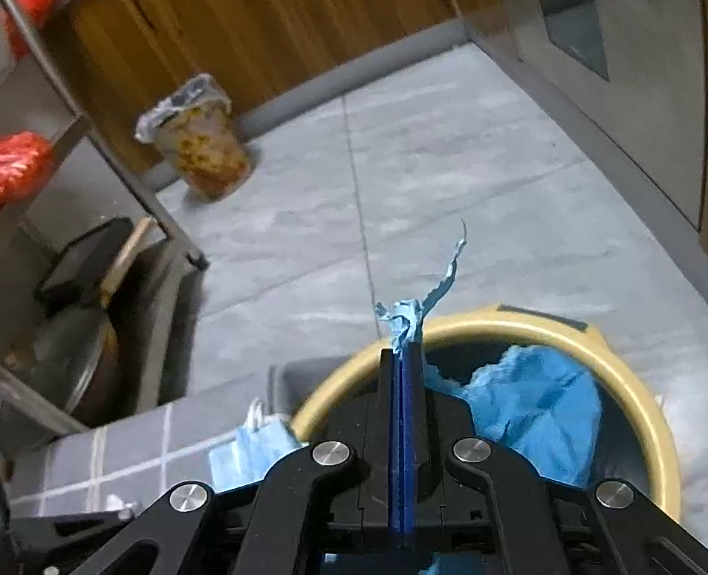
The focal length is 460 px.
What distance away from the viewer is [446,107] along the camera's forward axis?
103.7 cm

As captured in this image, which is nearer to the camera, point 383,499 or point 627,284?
point 383,499

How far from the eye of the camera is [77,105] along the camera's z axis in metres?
0.728

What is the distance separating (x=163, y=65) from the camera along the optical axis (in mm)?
1200

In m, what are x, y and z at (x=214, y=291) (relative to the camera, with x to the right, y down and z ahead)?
(-0.304, 0.012, 0.966)

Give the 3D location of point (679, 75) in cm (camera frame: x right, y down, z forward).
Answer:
(30.4, -19.7, 31.6)

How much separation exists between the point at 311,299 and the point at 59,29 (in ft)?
3.976

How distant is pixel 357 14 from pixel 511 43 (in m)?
0.530

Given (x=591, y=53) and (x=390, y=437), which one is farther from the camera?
(x=591, y=53)

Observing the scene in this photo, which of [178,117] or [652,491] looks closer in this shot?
[652,491]

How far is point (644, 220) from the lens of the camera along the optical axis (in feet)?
1.882

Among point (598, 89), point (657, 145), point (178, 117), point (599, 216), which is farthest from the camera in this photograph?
point (178, 117)

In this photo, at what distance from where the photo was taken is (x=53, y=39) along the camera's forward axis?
106.7 cm

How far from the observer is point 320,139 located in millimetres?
1214

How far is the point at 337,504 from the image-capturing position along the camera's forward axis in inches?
3.03

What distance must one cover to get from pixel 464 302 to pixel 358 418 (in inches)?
22.84

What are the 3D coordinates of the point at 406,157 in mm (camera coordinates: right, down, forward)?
(111, -284, 967)

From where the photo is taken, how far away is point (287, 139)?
1.306m

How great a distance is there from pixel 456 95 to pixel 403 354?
1.089 metres

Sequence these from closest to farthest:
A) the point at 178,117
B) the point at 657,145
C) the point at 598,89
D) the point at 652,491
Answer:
the point at 652,491
the point at 657,145
the point at 598,89
the point at 178,117

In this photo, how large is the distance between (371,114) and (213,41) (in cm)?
53.7

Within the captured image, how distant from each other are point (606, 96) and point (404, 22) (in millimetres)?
873

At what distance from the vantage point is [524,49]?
0.764m
